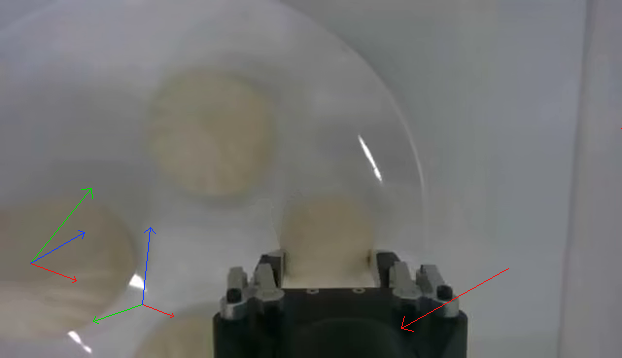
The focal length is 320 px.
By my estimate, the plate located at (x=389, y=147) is 0.240 m from the camera.
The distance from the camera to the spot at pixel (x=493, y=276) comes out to 0.298 m.
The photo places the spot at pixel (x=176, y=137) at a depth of 0.210 m.
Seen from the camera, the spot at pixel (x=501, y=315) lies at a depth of 0.304 m.
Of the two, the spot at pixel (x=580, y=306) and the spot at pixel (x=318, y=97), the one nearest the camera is the spot at pixel (x=318, y=97).
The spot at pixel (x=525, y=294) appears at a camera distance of 0.310 m.
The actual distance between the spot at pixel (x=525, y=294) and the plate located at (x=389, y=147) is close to 0.214 m.
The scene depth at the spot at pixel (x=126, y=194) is 0.204 m.
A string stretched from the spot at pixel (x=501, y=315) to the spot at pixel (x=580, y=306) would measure 0.089 m.
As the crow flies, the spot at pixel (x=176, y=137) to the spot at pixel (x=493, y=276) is 0.297 m.
